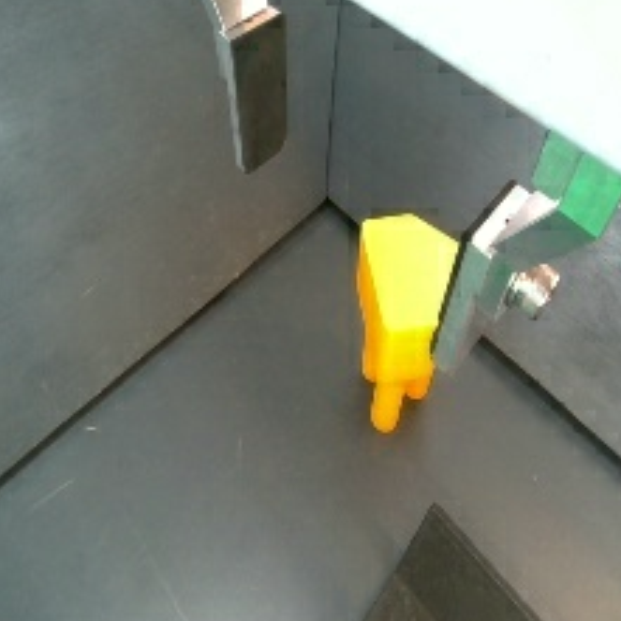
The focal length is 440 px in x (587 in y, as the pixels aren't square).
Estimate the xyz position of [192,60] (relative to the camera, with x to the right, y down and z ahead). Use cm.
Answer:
(-9.2, -14.6, 34.5)

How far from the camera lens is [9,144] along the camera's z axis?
0.940 ft

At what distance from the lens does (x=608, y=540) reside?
270 millimetres

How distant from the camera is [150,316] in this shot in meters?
0.333

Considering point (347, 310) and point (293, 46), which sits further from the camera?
point (293, 46)

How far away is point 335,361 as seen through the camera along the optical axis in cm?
33.7

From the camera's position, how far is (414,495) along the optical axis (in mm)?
286

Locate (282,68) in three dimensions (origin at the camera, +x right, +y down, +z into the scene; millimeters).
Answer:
(-10, -67, 163)

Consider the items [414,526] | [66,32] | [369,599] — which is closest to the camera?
[369,599]

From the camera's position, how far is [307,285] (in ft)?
1.226

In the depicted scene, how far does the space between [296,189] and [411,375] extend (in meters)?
0.195

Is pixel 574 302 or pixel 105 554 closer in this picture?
pixel 105 554

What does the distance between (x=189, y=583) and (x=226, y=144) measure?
0.804 ft

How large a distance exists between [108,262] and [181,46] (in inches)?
5.39

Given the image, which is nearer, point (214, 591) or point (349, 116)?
point (214, 591)

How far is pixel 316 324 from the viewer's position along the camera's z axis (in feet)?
1.161

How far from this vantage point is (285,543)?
0.272 metres

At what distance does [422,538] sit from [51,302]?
265 millimetres

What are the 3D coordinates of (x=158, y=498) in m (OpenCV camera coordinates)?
(-0.099, 0.093, 0.287)

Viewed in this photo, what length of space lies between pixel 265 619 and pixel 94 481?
134 millimetres

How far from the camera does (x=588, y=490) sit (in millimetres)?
286

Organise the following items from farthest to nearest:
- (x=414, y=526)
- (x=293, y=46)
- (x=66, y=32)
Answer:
(x=293, y=46) > (x=66, y=32) > (x=414, y=526)

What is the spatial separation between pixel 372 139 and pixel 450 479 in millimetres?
223
